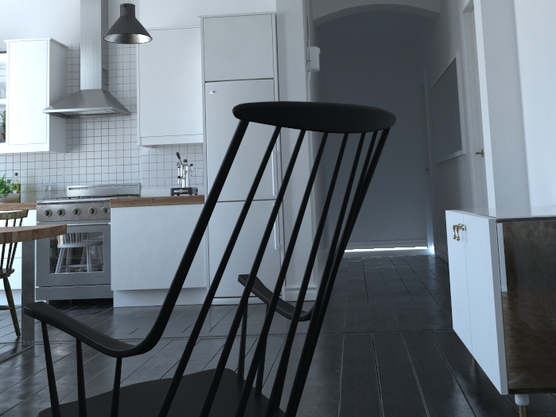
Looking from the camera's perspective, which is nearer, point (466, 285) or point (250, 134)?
point (466, 285)

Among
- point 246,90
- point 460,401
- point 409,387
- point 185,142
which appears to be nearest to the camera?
point 460,401

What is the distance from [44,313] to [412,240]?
9217 mm

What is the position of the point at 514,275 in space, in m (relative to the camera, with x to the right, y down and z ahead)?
(2.35, 0.66, 7.04)

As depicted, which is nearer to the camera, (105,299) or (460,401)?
(460,401)

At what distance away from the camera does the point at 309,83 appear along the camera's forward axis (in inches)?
233

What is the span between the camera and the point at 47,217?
613 cm

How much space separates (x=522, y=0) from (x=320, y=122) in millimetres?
3208

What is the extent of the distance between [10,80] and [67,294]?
2.01 meters

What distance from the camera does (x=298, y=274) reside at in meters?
5.79

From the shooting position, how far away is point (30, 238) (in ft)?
13.9

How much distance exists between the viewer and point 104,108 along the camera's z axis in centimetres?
619

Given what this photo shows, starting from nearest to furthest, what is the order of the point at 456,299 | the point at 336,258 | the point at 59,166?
the point at 336,258 < the point at 456,299 < the point at 59,166

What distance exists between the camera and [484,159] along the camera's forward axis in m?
5.75

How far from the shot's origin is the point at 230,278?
576cm

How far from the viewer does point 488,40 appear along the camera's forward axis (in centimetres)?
415

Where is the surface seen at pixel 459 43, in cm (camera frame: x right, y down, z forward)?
(167, -151, 625)

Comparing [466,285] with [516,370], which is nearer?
[466,285]

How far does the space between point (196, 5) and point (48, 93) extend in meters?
1.57

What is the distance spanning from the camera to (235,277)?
5.75 meters

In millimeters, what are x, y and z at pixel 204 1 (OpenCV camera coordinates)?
(-697, -1950, 6461)

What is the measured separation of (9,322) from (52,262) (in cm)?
79

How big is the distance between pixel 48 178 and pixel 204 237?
1950mm
